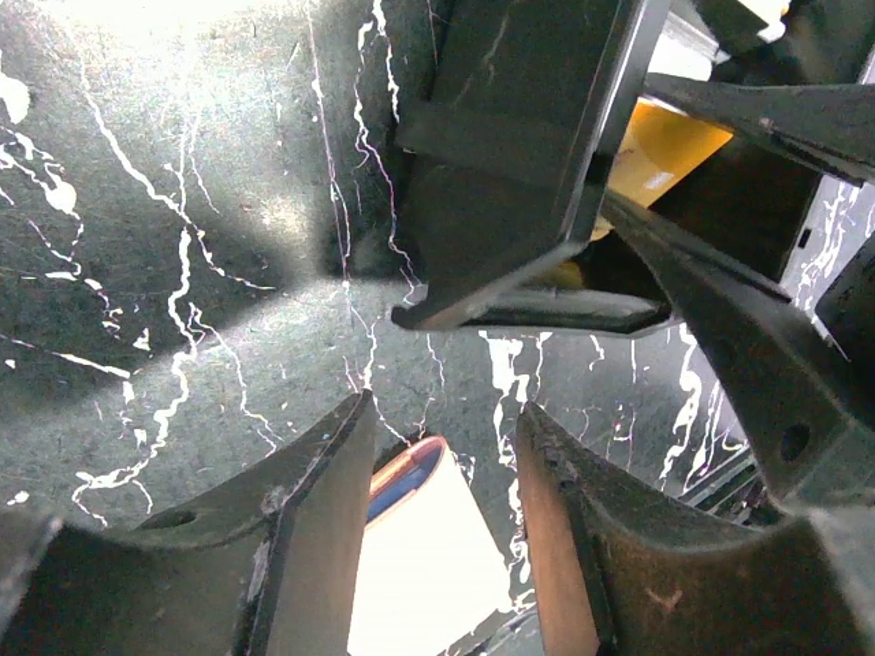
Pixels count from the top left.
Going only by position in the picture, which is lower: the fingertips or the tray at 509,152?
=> the fingertips
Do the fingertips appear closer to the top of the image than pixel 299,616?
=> yes
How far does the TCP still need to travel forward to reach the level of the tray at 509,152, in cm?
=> approximately 4.5 centimetres
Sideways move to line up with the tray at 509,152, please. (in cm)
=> 1.7 centimetres to the right
